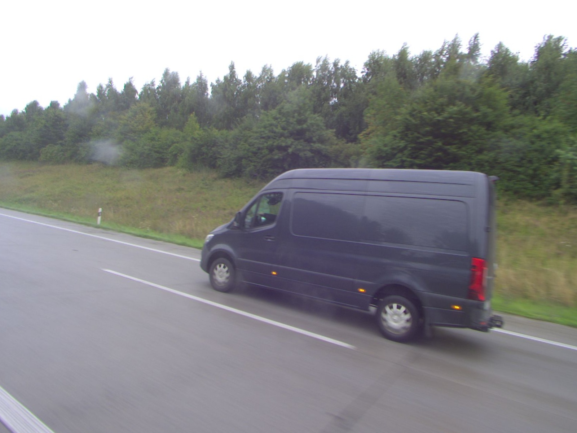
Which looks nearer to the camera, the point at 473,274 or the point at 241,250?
the point at 473,274

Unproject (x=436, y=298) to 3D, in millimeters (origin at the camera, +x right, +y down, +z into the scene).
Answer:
(2248, 1187, 5275)

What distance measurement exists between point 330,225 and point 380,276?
1213 millimetres

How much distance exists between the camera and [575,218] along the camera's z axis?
16175 millimetres

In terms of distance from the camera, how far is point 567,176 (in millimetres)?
17053

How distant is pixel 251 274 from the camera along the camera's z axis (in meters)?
6.91

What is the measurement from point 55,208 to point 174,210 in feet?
38.6

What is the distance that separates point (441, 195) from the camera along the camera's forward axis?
5.26 m

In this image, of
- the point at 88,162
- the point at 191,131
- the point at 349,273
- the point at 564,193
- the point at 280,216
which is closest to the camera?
the point at 349,273

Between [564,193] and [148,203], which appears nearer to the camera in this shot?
[564,193]

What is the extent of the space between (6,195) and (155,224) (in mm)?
23328

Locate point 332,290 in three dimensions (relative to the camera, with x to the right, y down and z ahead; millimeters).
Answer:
(755, 1214, 6010)

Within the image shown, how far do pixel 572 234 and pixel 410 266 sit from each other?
14.2 metres

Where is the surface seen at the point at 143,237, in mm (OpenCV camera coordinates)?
(-7252, 1013, 18045)

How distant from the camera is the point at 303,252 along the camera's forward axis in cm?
631

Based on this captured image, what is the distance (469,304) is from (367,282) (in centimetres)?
150

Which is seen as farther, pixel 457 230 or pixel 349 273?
pixel 349 273

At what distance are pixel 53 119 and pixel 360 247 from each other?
6481 centimetres

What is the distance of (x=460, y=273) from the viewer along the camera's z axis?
16.2 feet

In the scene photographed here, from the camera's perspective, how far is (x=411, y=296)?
5268 millimetres

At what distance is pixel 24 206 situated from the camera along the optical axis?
28052 mm

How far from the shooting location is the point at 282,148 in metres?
29.5

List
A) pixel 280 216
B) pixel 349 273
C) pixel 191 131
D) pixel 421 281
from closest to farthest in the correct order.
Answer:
pixel 421 281 → pixel 349 273 → pixel 280 216 → pixel 191 131
